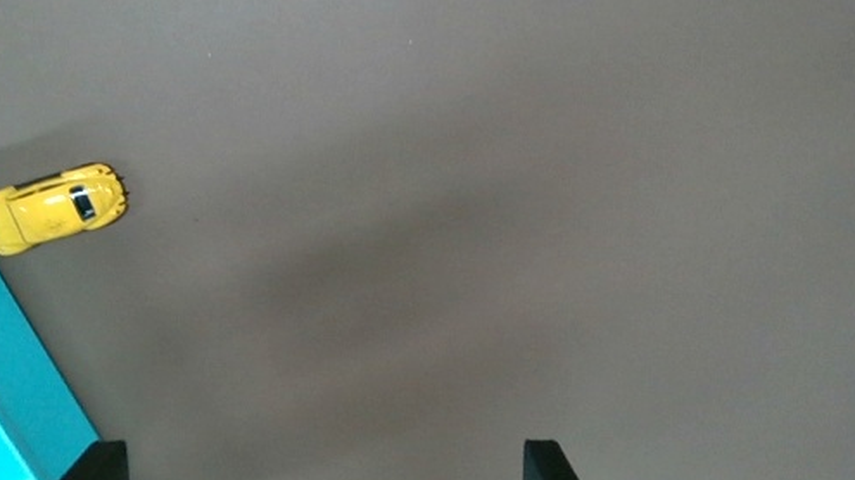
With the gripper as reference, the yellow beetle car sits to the left.
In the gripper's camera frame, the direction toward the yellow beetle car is up.
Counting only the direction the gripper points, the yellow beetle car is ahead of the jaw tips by 0.313m.
